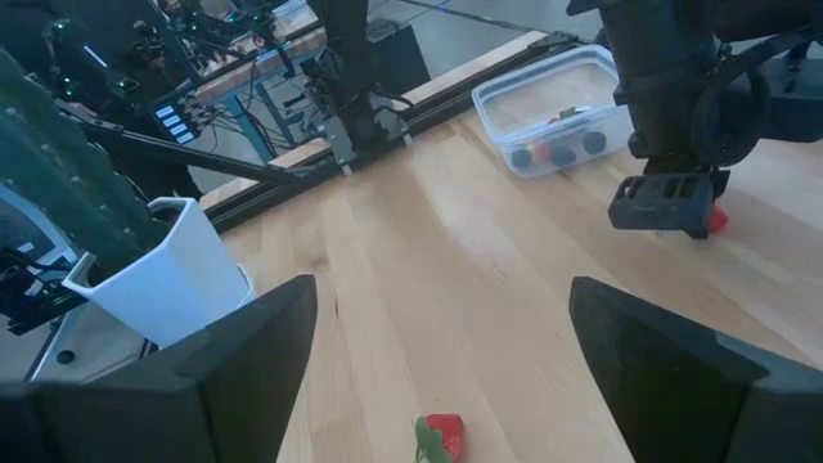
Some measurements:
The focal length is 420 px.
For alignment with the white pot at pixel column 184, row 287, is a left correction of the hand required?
yes
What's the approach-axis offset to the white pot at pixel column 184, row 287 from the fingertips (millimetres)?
260 millimetres
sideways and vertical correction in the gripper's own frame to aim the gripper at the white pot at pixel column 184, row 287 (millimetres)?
left by 233 millimetres, down by 139 millimetres
